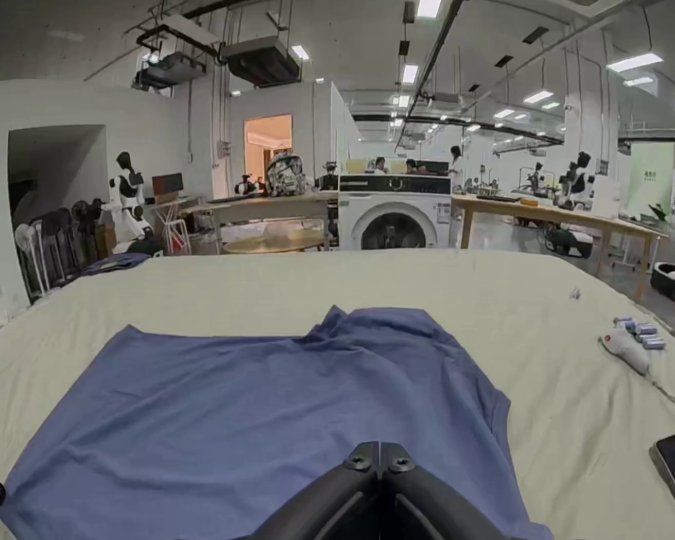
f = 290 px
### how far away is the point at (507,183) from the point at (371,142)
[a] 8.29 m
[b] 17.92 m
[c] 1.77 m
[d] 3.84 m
[d] 3.84 m

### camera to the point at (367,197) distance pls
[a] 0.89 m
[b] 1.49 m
[b] 1.49 m

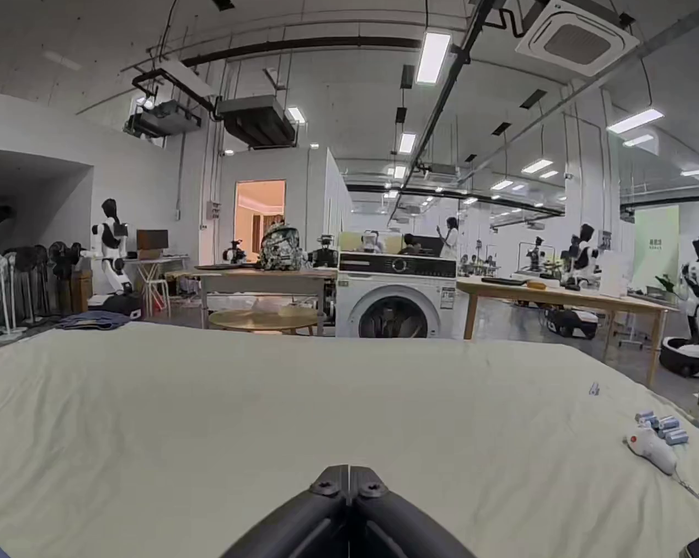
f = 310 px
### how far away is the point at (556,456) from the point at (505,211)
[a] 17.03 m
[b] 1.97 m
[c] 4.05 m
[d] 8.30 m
[d] 8.30 m

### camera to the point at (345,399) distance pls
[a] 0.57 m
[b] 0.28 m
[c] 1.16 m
[a] 0.57 m

